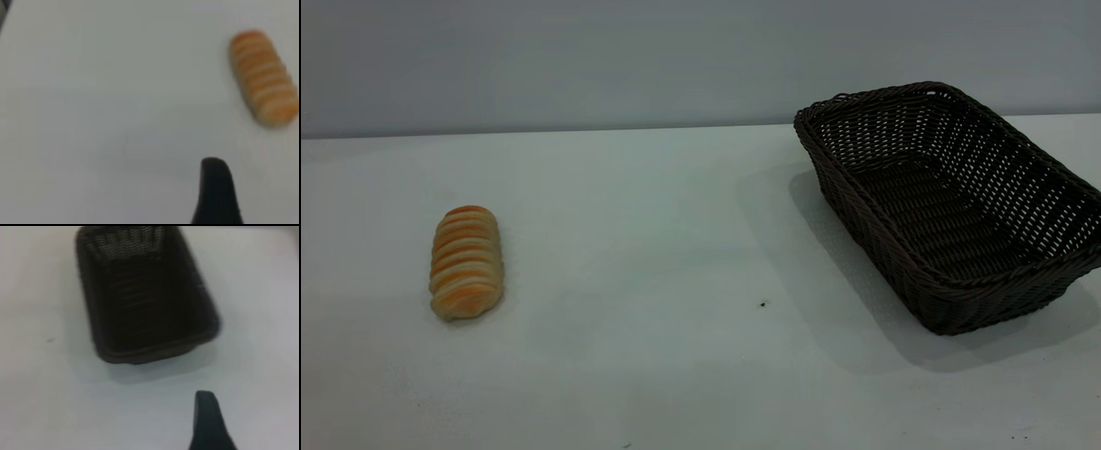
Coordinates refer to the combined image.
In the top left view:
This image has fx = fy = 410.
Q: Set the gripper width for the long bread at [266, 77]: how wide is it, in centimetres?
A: 6.5
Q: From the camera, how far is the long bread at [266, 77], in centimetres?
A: 53.3
